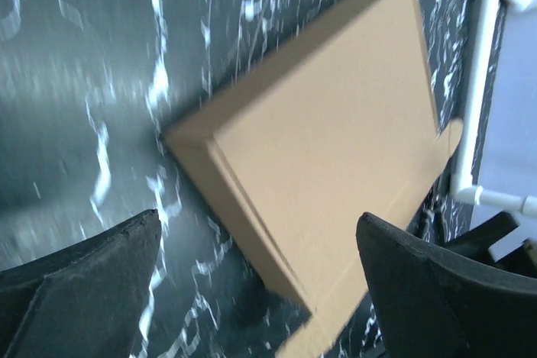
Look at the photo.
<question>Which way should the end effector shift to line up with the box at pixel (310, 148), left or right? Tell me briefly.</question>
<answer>Should be right.</answer>
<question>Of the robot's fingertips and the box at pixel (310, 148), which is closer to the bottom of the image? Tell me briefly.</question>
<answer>The robot's fingertips are closer to the bottom edge than the box at pixel (310, 148).</answer>
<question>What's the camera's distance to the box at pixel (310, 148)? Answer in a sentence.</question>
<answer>The camera is 245 mm from the box at pixel (310, 148).</answer>
